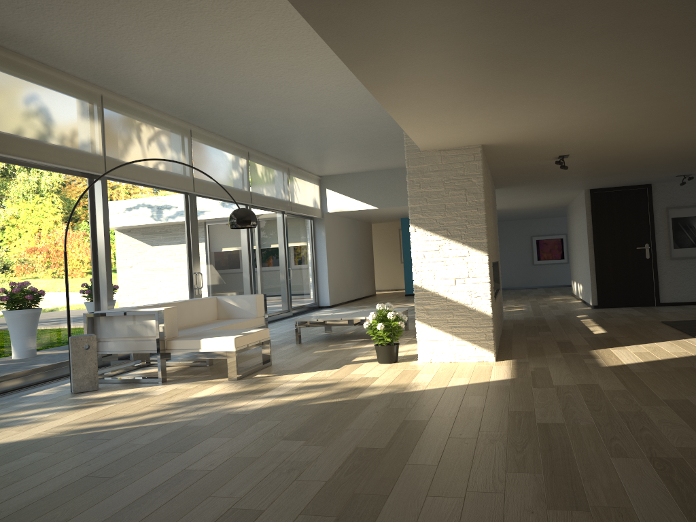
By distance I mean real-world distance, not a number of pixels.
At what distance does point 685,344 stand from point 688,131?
1979 mm

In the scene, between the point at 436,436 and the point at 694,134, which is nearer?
the point at 436,436

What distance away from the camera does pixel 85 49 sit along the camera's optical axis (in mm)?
5513

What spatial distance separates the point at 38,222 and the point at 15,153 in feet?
2.39

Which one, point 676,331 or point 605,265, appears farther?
point 605,265

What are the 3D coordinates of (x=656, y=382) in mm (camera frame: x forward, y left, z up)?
(4172, -2133, -893)

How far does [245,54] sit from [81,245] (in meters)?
2.64

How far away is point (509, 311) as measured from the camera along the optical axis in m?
10.2

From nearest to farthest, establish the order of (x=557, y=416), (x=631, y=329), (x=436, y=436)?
1. (x=436, y=436)
2. (x=557, y=416)
3. (x=631, y=329)

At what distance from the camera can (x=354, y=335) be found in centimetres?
810

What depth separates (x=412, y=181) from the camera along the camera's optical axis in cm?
559

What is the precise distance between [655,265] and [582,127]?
5619 mm

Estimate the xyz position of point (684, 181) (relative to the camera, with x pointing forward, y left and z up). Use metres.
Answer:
(8.75, -4.88, 1.04)

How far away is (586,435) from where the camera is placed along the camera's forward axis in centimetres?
306

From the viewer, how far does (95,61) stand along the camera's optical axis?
5.81m

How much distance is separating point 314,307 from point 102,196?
24.8 feet

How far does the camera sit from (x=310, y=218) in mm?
13864

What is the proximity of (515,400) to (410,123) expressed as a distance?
2080 mm

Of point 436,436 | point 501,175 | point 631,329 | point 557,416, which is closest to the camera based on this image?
point 436,436

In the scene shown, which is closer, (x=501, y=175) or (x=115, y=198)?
(x=115, y=198)

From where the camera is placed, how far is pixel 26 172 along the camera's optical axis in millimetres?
5724

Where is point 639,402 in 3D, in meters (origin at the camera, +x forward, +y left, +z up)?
(3.66, -1.77, -0.90)

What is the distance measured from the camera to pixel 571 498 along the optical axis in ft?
7.49
